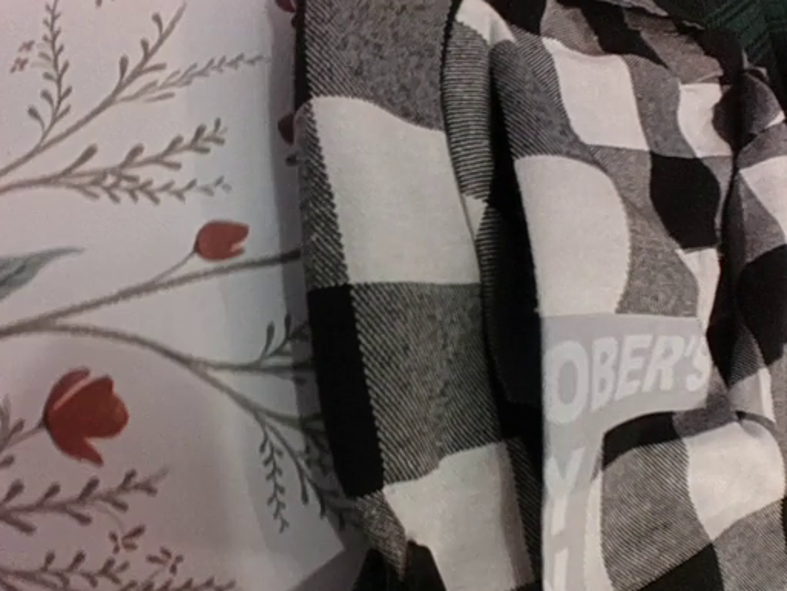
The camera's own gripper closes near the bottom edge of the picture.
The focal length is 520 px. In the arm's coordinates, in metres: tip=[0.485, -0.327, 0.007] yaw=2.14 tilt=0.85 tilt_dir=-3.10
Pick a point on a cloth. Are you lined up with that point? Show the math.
Cloth: at (548, 183)
Where the gripper would land if it went straight down: (384, 559)
Error right in the picture ≈ 0.024 m
Error up in the picture ≈ 0.078 m
Picture right, in the arm's axes = (cos(yaw), sin(yaw)) = (cos(2.14), sin(2.14)) = (-0.539, 0.842)
Picture up, in the arm's axes = (-sin(yaw), cos(yaw)) = (-0.842, -0.539)
Move = error right · picture right + error up · picture up = 0.024 · (-0.539, 0.842) + 0.078 · (-0.842, -0.539) = (-0.079, -0.022) m
New position = tip + move = (0.485, -0.327) + (-0.079, -0.022) = (0.406, -0.349) m
Length of the move = √((-0.079)² + (-0.022)²) = 0.082 m
Lined up (within 0.02 m)? 0.082 ≥ 0.02, so no
